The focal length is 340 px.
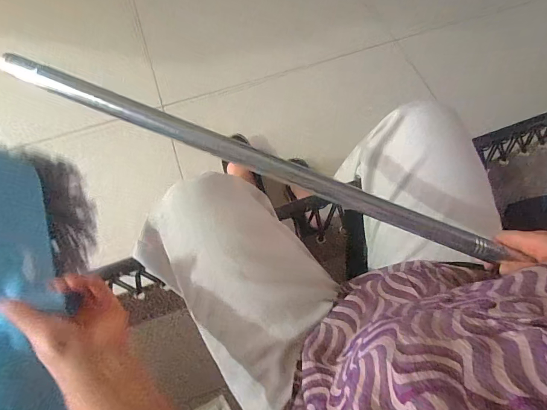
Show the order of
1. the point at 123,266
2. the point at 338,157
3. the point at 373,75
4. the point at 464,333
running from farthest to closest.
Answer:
the point at 373,75, the point at 338,157, the point at 123,266, the point at 464,333

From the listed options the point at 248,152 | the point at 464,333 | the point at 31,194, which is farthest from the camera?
the point at 31,194

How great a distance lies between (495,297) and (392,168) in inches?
11.40

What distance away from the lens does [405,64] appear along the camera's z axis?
110.2cm

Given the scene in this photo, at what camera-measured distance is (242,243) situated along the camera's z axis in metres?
0.46

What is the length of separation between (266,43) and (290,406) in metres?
1.47

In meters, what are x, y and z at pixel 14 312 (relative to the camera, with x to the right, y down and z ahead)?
(-0.249, 0.104, 0.352)

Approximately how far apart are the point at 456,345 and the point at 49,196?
498 mm

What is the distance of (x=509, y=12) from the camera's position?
1088 millimetres

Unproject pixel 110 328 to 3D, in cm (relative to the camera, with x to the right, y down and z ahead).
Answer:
(-16.8, 12.9, 37.2)

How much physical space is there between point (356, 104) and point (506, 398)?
3.320ft

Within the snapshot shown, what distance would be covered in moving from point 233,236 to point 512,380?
1.117 ft

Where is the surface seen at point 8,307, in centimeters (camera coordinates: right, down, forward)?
(-25.8, 10.0, 35.6)

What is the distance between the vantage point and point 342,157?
0.99 m

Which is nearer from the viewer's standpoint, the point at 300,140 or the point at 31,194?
the point at 31,194

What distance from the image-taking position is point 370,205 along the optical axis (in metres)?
0.37

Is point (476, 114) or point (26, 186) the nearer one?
point (26, 186)

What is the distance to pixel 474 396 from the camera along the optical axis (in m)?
0.17

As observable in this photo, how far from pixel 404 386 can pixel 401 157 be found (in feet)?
1.21

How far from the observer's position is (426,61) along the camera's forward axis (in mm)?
1093

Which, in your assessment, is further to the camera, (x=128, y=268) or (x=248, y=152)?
(x=128, y=268)

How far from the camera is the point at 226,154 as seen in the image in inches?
14.74

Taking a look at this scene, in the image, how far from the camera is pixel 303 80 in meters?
1.08
